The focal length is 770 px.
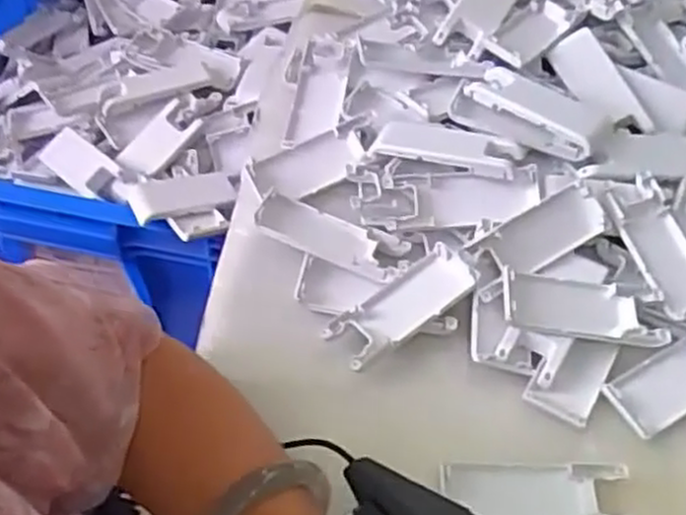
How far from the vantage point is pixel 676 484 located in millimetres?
425

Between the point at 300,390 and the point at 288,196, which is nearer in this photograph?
the point at 300,390

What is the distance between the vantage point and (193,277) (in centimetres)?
61.7

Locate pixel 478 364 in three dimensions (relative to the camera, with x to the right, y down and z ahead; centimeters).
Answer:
(8.2, 6.5, 46.5)

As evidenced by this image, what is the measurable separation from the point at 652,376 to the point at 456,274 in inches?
5.24

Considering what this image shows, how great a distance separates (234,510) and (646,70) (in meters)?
0.461

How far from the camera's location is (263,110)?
25.40 inches

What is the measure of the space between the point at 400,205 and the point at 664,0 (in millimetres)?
318

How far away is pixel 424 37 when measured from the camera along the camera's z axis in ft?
1.957

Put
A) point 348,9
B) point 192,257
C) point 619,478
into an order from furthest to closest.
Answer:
point 348,9 → point 192,257 → point 619,478

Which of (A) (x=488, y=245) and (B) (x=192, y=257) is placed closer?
(A) (x=488, y=245)

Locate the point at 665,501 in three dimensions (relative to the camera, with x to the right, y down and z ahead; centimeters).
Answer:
(17.6, 13.3, 42.0)

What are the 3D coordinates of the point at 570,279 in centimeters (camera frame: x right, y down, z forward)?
(14.5, 1.4, 49.1)

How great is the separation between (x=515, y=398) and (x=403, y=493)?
0.136m

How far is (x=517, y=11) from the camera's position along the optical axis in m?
0.606

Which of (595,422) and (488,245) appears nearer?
(595,422)

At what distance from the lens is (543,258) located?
49.9cm

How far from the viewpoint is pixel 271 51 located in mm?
715

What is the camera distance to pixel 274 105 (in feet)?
2.113

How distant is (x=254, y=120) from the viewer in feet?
2.102

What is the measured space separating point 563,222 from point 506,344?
95 mm

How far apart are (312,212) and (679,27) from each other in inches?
14.29

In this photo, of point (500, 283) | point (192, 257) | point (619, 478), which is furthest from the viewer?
point (192, 257)
